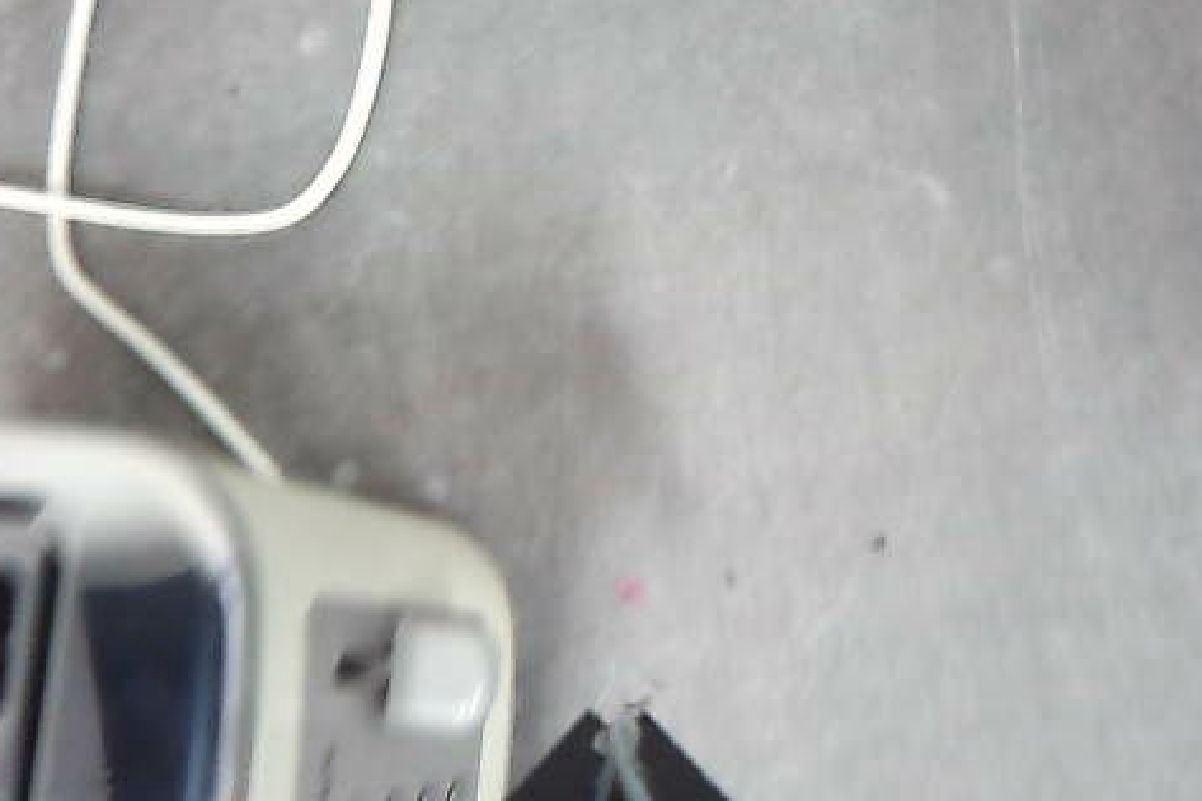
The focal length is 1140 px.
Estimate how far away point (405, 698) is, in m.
0.302
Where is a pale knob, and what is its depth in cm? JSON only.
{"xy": [430, 672], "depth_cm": 30.1}
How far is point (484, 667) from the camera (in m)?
0.307
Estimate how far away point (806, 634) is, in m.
0.394
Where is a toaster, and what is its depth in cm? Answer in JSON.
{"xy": [156, 698], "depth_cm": 25.1}
